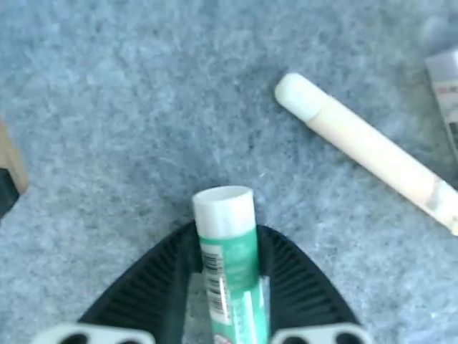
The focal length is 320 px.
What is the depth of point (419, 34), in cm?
10.7
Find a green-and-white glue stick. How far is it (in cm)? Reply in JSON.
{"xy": [227, 259], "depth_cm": 10.3}
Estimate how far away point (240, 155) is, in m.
0.11
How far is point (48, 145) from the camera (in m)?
0.11
